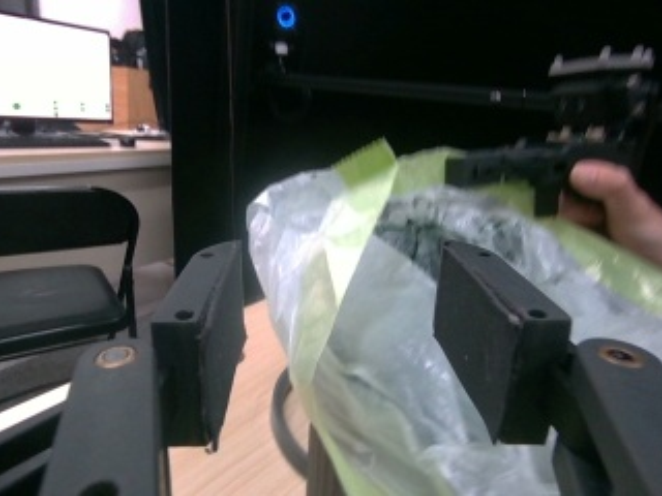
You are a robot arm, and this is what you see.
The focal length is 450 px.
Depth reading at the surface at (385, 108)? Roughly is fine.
1.4 m
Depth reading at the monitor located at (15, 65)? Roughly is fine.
1.5 m
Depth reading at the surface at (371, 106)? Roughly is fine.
1.5 m
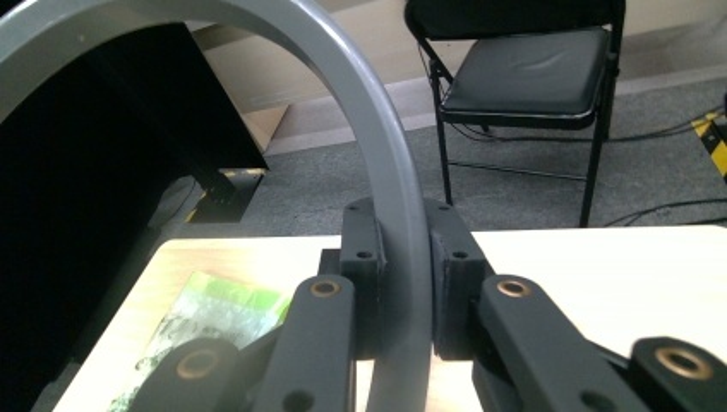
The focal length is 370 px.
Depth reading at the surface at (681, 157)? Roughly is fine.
1.1 m
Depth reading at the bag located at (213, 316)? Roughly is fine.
0.5 m
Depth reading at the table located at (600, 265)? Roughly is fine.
0.4 m
